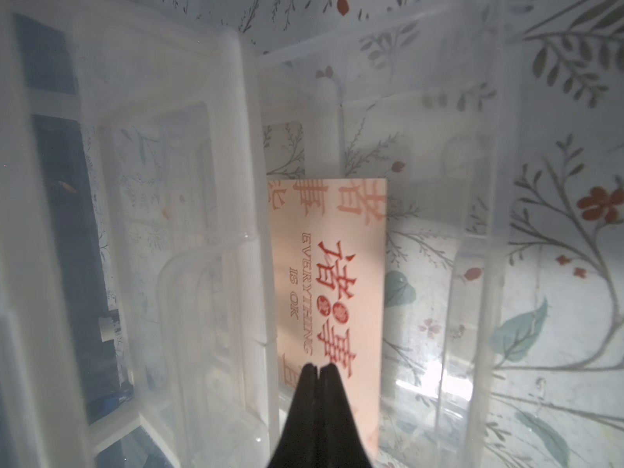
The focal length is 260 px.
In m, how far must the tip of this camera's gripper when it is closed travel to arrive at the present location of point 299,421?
0.029

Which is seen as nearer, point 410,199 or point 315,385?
point 315,385

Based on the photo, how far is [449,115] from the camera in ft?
0.391

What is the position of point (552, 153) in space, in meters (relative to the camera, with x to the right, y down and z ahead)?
(0.096, -0.030, 0.099)

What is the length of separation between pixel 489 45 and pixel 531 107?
3.0 cm

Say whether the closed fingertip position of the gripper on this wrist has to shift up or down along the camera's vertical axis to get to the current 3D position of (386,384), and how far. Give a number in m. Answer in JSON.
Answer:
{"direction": "down", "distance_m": 0.038}

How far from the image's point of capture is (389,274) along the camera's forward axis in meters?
0.150

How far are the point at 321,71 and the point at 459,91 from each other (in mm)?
80

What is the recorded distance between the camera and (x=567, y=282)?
0.103 m

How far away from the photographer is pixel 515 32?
0.330 feet

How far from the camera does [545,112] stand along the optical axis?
0.324 feet

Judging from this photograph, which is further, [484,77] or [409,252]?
[409,252]

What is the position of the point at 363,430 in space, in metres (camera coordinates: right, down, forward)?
(0.032, 0.111, 0.159)

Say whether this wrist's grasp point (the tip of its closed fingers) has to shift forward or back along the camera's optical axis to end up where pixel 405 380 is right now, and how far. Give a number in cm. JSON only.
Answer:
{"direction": "forward", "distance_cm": 5.8}

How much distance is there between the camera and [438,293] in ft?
0.442

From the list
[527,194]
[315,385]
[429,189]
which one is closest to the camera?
[315,385]

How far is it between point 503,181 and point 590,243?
0.037m

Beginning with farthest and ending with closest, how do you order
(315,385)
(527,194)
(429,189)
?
(429,189) > (527,194) > (315,385)

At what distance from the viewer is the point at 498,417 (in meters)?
0.126

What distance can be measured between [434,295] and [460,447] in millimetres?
79

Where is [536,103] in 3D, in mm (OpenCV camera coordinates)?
(90, -48, 100)

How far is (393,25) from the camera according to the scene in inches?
5.04

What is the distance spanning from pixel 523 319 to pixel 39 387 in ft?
0.573

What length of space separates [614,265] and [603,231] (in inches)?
0.49

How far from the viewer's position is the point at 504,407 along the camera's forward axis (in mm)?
124

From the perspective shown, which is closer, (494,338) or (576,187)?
(576,187)

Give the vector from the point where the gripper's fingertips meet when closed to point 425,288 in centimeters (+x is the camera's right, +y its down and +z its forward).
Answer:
(5.6, -2.2, 4.2)
